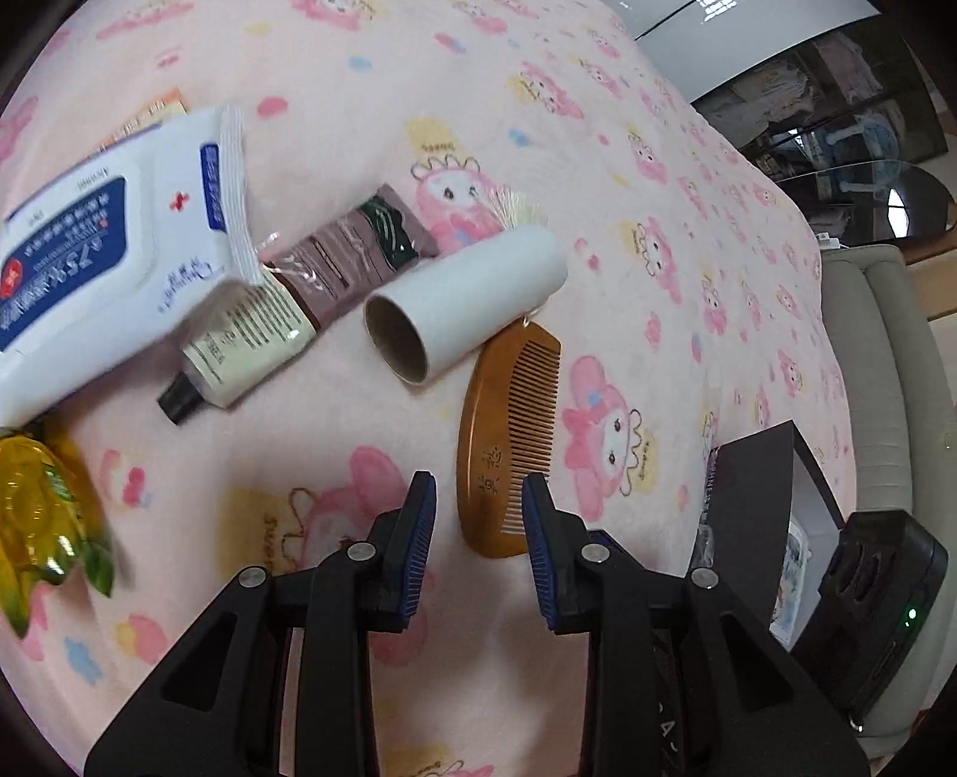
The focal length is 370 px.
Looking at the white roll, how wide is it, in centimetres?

4 cm

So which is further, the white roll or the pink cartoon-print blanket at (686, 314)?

the pink cartoon-print blanket

